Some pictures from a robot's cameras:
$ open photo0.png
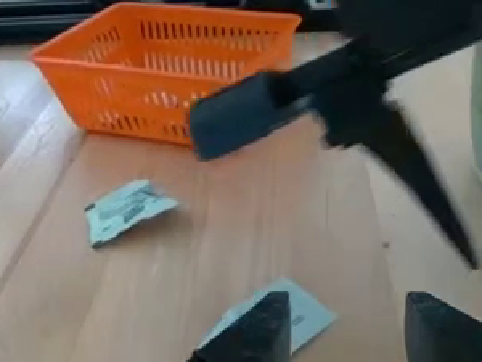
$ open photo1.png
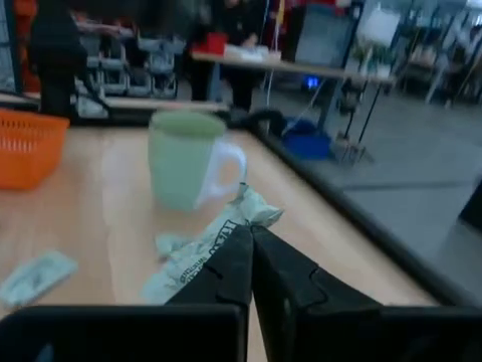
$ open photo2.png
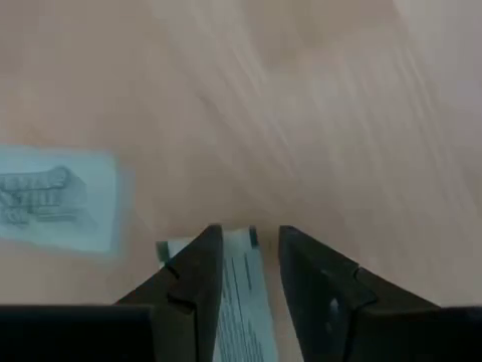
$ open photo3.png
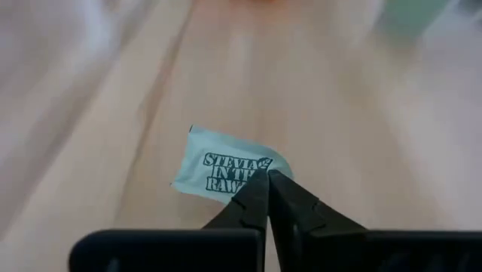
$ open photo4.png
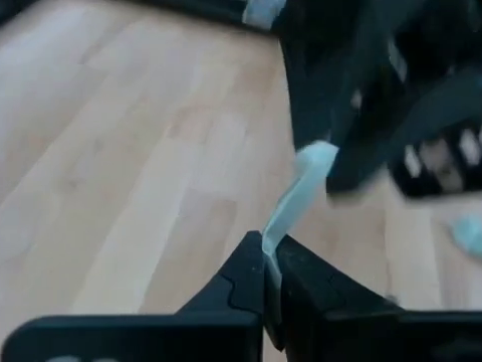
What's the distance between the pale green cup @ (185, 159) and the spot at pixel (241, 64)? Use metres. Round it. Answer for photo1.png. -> The estimated distance from the spot at pixel (241, 64) to the pale green cup @ (185, 159) is 1.97 m.
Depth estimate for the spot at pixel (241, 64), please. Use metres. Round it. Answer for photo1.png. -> Measured from the camera, the spot at pixel (241, 64) is 2.16 m away.
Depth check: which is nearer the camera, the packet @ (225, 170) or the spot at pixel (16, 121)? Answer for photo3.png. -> Out of the packet @ (225, 170) and the spot at pixel (16, 121), closest to the camera is the packet @ (225, 170).
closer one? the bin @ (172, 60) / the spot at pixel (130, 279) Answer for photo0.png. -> Of the spot at pixel (130, 279) and the bin @ (172, 60), the one nearer the lens is the spot at pixel (130, 279).
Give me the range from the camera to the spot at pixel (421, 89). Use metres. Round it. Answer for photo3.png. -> The camera's distance to the spot at pixel (421, 89) comes out to 0.22 m.
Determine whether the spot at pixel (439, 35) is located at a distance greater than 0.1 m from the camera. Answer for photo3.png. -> Yes.
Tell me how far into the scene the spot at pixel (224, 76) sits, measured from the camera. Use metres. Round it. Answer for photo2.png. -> From the lens, the spot at pixel (224, 76) is about 0.12 m away.
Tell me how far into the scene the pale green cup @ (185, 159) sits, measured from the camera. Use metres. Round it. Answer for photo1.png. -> The pale green cup @ (185, 159) sits 0.34 m from the camera.
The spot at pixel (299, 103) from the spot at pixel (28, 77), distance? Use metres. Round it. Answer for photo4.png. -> From the spot at pixel (299, 103) to the spot at pixel (28, 77) it is 0.37 m.
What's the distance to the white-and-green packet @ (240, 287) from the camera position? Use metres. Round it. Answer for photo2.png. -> The white-and-green packet @ (240, 287) has a depth from the camera of 0.11 m.
